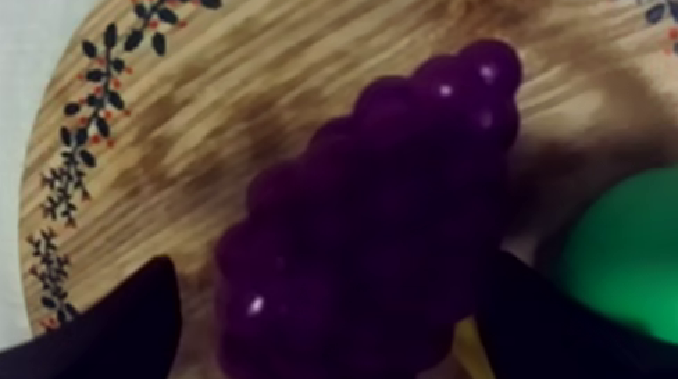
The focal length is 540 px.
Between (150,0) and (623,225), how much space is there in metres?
0.17

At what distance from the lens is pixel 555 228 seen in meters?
0.17

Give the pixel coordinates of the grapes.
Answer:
(378,221)

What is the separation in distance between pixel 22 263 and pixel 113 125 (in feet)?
0.26

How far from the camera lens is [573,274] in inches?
5.11

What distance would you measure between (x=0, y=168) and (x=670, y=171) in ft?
0.86

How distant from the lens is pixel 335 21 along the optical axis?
0.544 ft

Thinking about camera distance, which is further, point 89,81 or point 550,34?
point 89,81

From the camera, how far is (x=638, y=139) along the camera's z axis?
15.2cm

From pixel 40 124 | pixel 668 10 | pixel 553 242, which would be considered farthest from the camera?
pixel 40 124

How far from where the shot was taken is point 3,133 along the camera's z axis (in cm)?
20.9

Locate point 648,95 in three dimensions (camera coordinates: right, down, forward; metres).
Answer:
(0.098, -0.029, 0.147)

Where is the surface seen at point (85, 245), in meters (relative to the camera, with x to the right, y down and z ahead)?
(-0.101, 0.023, 0.197)

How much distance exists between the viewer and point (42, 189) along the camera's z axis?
0.638ft

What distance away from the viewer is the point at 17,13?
0.20 metres

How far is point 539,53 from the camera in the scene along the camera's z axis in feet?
0.51

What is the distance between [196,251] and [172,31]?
80 mm
